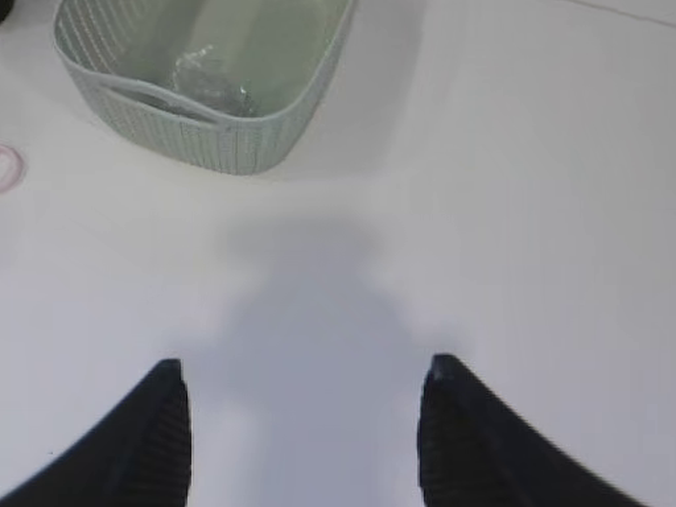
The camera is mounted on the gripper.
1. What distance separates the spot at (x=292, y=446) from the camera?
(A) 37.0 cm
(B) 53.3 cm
(A) 37.0 cm
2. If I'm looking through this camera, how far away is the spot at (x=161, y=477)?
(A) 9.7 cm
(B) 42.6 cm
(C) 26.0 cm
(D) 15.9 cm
(A) 9.7 cm
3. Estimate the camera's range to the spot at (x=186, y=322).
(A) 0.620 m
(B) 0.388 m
(B) 0.388 m
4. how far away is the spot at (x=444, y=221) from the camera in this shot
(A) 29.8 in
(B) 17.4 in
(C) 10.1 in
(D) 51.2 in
(B) 17.4 in
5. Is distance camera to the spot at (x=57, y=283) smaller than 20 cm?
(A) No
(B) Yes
(A) No
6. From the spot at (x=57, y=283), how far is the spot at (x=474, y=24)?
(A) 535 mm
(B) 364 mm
(B) 364 mm
